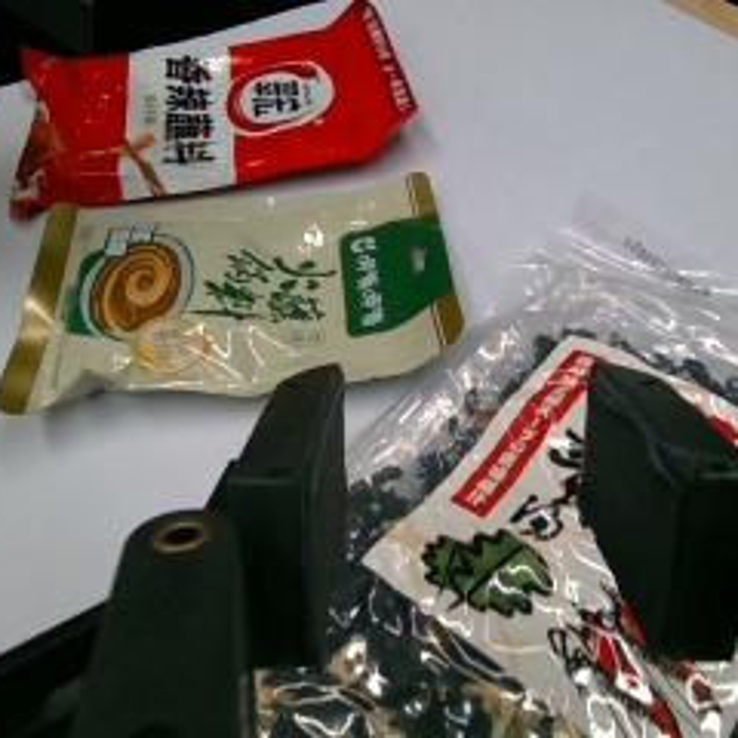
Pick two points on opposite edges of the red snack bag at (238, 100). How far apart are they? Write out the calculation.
Physical size ≈ 20.0 cm
Edges: (36, 133), (403, 75)
Size in pixels = √((403 - 36)² + (133 - 75)²) = 372 px
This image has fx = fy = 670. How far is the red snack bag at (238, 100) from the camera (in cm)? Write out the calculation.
Depth = focal length × physical size / size in pixels = 670 × 20.0 / 372 = 36.0 cm
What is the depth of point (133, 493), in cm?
23.7
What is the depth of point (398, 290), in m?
0.283
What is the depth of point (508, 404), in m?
0.230
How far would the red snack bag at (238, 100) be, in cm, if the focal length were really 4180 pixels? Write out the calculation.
Depth = focal length × physical size / size in pixels = 4180 × 20.0 / 372 = 224.7 cm
